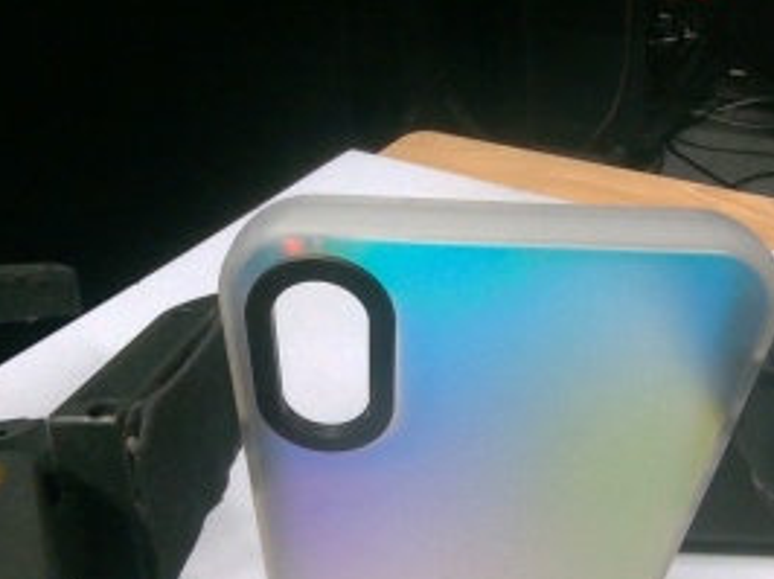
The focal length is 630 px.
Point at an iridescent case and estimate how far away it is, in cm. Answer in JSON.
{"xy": [475, 510], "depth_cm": 8.8}
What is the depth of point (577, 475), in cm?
8.4
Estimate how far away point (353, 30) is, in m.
1.47
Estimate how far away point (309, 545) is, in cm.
9.1
